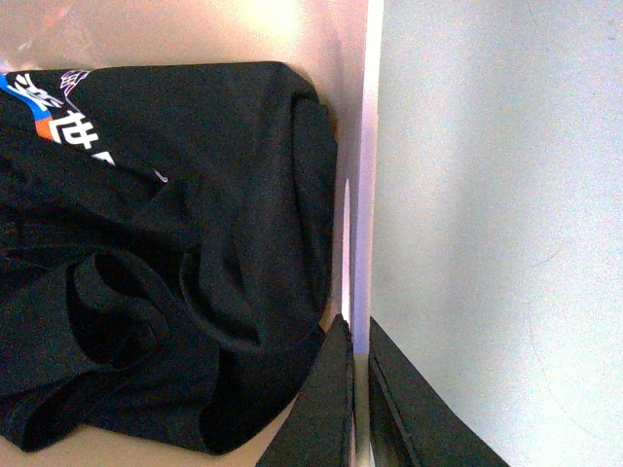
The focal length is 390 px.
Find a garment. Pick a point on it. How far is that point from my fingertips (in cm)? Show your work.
Where the fingertips would meet: at (342, 325), depth ≈ 10.0 cm
Garment: at (174, 215), depth ≈ 26.3 cm
Forward = object depth - fingertip depth = 26.3 - 10.0 = 16.3 cm
Right of the fingertips ≈ -10.1 cm
Down from the fingertips ≈ -3.8 cm
Total distance = √(forward² + right² + down²) = √(16.3² + (-10.1)² + (-3.8)²) = 19.5 cm
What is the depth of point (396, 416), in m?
0.068
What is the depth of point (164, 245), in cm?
27.1
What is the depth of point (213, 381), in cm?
26.0
